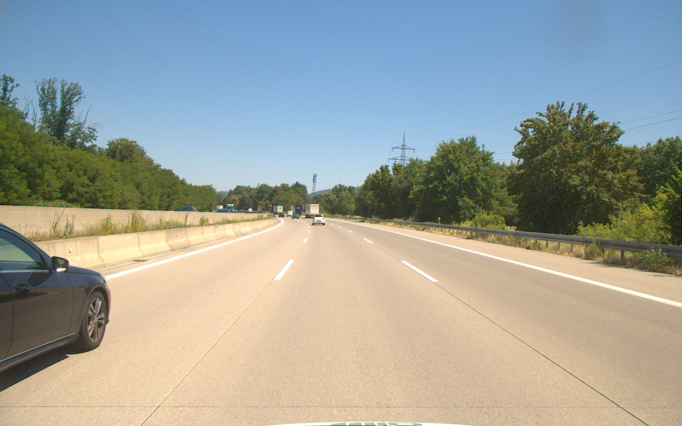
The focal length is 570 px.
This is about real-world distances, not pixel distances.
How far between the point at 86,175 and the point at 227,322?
3096 inches

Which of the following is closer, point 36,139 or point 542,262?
point 542,262

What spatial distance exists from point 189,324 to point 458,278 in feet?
25.4

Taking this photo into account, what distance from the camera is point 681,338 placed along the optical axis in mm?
7289

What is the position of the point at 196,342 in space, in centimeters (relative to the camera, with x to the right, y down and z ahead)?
(-180, 152, 686)

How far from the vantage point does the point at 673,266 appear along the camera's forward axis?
1615 cm

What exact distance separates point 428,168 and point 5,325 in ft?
234

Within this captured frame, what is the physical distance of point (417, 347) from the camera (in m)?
6.64

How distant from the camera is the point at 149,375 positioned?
544 centimetres

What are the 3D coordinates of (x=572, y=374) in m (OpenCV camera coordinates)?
(2.14, 1.49, 5.44)

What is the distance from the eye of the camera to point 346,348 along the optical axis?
21.7ft

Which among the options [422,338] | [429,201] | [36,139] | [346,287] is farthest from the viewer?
[429,201]

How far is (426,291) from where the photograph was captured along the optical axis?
11385 millimetres

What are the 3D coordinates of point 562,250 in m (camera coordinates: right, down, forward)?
(8.98, 1.62, 23.85)

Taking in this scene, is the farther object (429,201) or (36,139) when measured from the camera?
(429,201)

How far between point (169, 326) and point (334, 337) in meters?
2.36

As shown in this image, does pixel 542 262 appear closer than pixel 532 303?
No

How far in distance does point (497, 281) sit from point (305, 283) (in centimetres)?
451

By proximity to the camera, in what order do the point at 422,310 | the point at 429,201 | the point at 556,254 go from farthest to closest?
1. the point at 429,201
2. the point at 556,254
3. the point at 422,310

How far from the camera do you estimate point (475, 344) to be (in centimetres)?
681

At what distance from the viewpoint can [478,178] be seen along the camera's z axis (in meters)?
66.3

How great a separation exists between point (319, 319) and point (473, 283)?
18.0 feet

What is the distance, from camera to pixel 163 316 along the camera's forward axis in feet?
28.3
